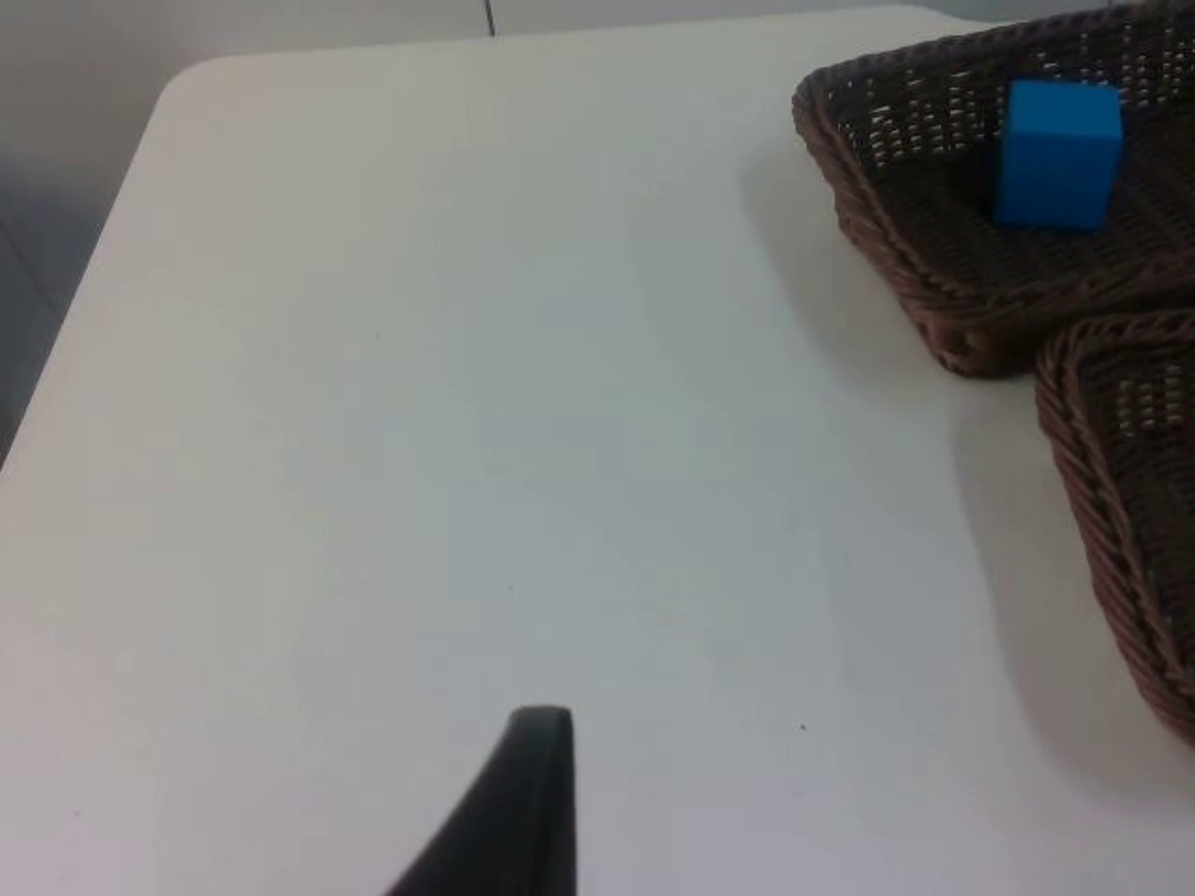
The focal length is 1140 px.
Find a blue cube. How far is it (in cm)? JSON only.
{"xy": [1059, 150], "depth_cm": 52.6}
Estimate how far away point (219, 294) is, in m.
0.61
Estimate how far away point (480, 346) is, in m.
0.56
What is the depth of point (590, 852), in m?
0.40
